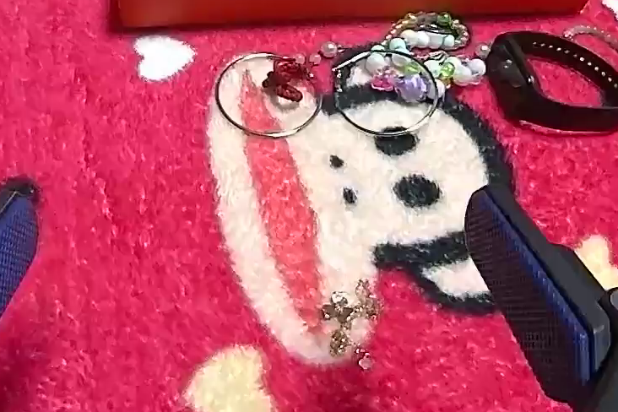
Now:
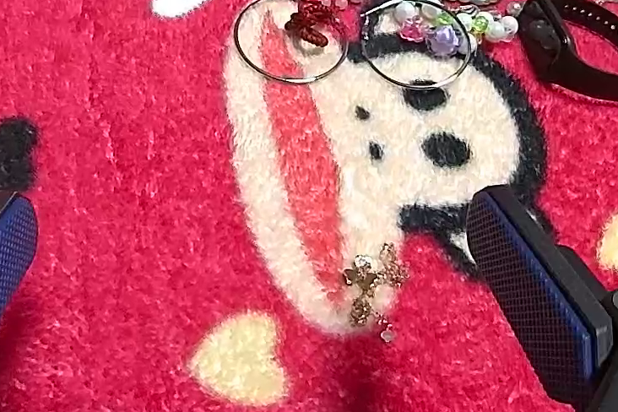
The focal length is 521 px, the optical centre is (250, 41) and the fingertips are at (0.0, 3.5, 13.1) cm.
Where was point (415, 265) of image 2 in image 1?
[389, 299]
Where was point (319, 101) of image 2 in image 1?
[296, 153]
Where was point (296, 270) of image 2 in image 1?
[279, 308]
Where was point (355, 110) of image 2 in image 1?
[329, 159]
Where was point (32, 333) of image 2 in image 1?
[42, 372]
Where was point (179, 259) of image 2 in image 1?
[172, 302]
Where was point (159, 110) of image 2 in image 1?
[148, 167]
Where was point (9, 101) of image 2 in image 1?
[12, 163]
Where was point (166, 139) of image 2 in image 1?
[156, 194]
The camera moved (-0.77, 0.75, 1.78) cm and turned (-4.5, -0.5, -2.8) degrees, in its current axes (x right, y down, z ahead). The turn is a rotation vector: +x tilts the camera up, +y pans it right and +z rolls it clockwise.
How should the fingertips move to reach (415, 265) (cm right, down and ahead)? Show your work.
Match in image 1: (389, 299)
Lens distortion: significant, but it mostly cancels in the depth
With the camera's turn undone = (389, 299) rotated by (4.5, 0.5, 2.8) degrees = (378, 257)
Parallax in x = 378 - 415 = -37 px
Pixels from centre = 378 - 250 = 128 px
Depth = (focal length * move right - pixels from centre * move ahead) / parallax = (521 * (-0.77) - 128 * 1.78) / (-37) = (-401.17 - 227.84) / (-37) = -629.01 / (-37) = 17.0 cm
Right of the camera: about 6.0 cm
Down from the camera: about 8.1 cm
Offset = (right, down, depth) - fingertips = (6.0, 8.1, 17.0) - (0.0, 3.5, 13.1) = (6.0, 4.6, 3.9) cm
Between the fingers? no
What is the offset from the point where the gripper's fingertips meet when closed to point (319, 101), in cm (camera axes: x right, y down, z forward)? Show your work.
Match in image 1: (296, 153)
Lens distortion: small
With the camera's turn undone = (296, 153) rotated by (4.5, 0.5, 2.8) degrees = (295, 113)
Parallax in x = 295 - 319 = -24 px
Pixels from centre = 295 - 250 = 45 px
Depth = (focal length * move right - pixels from centre * move ahead) / parallax = (521 * (-0.77) - 45 * 1.78) / (-24) = (-401.17 - 80.1) / (-24) = -481.27 / (-24) = 20.1 cm
Right of the camera = (x - centre x) * depth / focal length = (319 - 250) * 20.1 / 521 = 2.7 cm
Down from the camera = (y - centre y) * depth / focal length = (101 - 41) * 20.1 / 521 = 2.3 cm
Offset = (right, down, depth) - fingertips = (2.7, 2.3, 20.1) - (0.0, 3.5, 13.1) = (2.7, -1.2, 7.0) cm
Between the fingers? no
